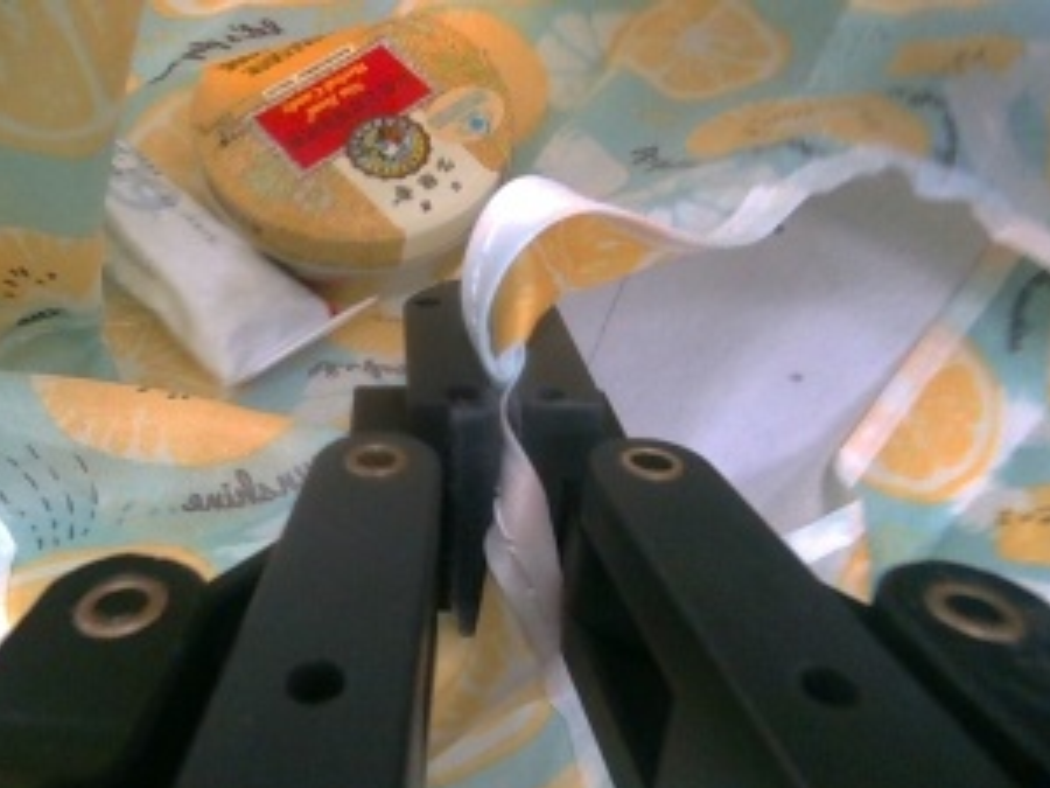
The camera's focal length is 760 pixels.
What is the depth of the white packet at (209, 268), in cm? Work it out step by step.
True span: about 2.8 cm
Opposite edges: (169, 326), (235, 231)
Span in the image = sqrt((235 - 169)^2 + (326 - 231)^2) = 116 px
Distance = focal length * true span / span in the image = 760 * 2.8 / 116 = 18.3 cm
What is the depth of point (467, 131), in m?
0.188
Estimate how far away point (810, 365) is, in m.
0.184
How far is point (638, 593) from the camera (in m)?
0.067
